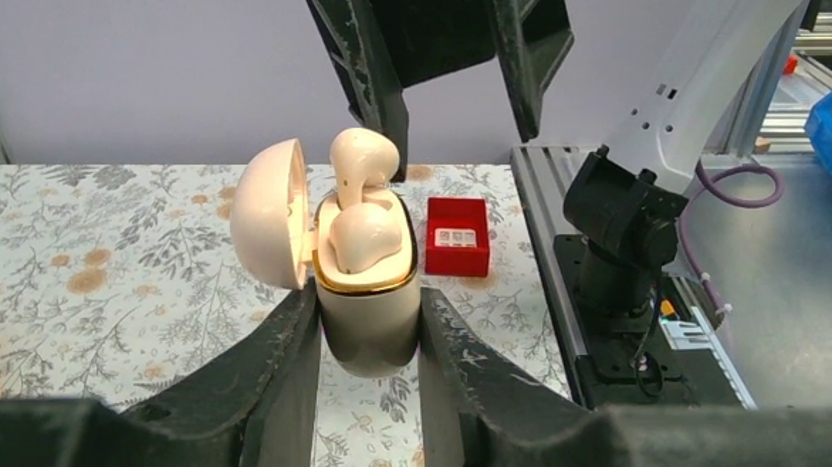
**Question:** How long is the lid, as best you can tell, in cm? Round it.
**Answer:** 3 centimetres

